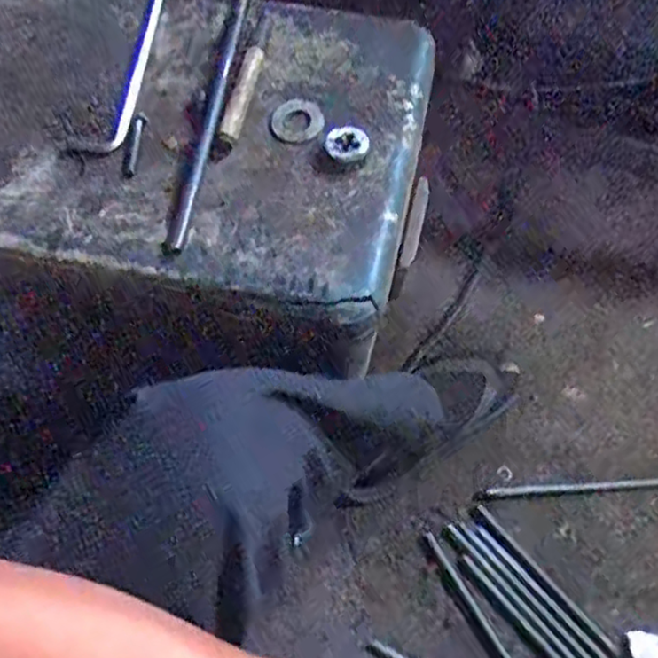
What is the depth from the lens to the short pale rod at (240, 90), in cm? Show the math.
Edge pixels: (256, 46), (226, 142)
True span across the view ≈ 8.2 cm
Apparent span = sqrt((256 - 226)^2 + (142 - 46)^2) = 101 px
Focal length ≈ 670 px
Depth = focal length * true span / apparent span = 670 * 8.2 / 101 = 54.4 cm
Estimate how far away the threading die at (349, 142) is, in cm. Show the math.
Edge pixels: (323, 144), (370, 144)
True span across the view ≈ 3.7 cm
Apparent span = 370 - 323 = 47 px
Depth = focal length * true span / apparent span = 670 * 3.7 / 47 = 52.7 cm
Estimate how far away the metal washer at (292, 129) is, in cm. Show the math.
Edge pixels: (270, 122), (324, 122)
True span across the view ≈ 4.5 cm
Apparent span = 324 - 270 = 54 px
Depth = focal length * true span / apparent span = 670 * 4.5 / 54 = 55.8 cm
